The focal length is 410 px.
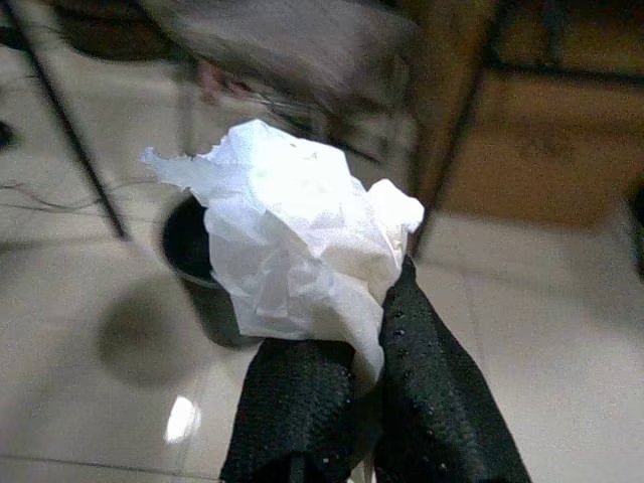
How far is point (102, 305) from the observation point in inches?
34.55

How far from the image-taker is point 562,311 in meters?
0.927

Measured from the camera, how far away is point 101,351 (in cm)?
82.3

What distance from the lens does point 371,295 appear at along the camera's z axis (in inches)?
2.70

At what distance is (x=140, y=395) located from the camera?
77.7 centimetres

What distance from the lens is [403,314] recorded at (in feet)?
0.207

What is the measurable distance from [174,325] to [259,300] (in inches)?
34.27

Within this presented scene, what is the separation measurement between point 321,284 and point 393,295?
13 millimetres

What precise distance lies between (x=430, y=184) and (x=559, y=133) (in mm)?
300

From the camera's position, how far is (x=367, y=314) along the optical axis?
0.207ft

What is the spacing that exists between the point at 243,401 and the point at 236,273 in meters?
0.020

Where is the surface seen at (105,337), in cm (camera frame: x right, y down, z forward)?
(-44.8, 20.7, 83.9)

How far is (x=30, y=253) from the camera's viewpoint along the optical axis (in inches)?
37.18

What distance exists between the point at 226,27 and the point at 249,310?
0.934 meters

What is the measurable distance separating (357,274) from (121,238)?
1045 millimetres

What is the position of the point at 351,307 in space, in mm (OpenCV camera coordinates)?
(4, 11, 62)

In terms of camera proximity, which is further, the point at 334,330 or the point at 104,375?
the point at 104,375

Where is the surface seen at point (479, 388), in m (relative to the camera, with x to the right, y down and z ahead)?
(0.021, 0.021, 0.056)

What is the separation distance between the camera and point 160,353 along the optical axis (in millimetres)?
827
